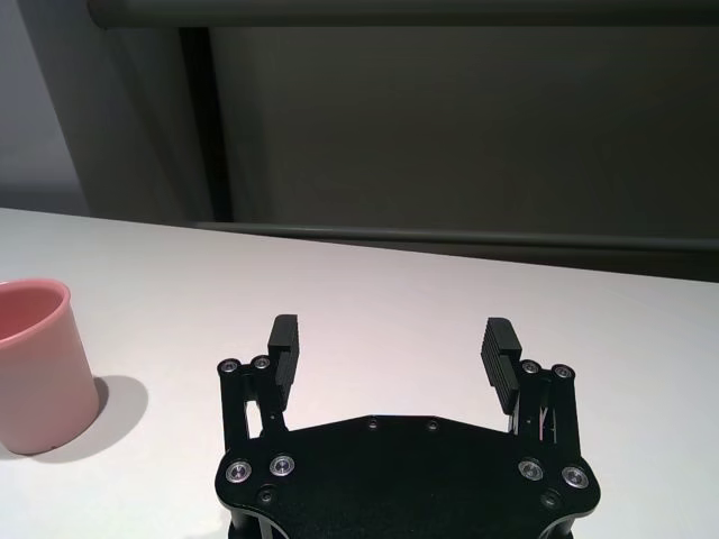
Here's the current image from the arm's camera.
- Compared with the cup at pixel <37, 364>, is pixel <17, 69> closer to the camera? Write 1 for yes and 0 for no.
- 0
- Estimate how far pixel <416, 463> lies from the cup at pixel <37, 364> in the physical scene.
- I'd say 21.9 cm.
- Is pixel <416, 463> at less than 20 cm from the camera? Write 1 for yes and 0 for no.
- 1
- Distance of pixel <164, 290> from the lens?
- Estimated at 40.4 cm.
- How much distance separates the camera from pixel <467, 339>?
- 34.2 cm.
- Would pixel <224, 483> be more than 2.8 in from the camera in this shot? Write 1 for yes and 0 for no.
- 1
